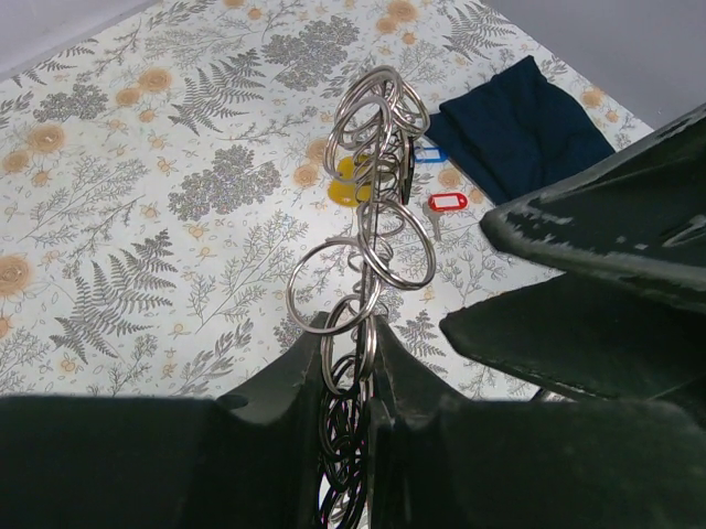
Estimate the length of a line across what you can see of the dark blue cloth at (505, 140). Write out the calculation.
Real size ≈ 16.7 cm
Edges: (459, 166), (576, 102)
Apparent size = √((576 − 459)² + (166 − 102)²) = 133 px
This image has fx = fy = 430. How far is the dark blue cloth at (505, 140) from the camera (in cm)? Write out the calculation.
Depth = focal length × real size / apparent size = 430 × 16.7 / 133 = 54.0 cm
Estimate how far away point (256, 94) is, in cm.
55.0
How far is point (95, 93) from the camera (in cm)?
52.9
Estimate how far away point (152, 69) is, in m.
0.549
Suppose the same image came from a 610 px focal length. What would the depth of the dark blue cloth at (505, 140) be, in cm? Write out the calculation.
Depth = focal length × real size / apparent size = 610 × 16.7 / 133 = 76.6 cm
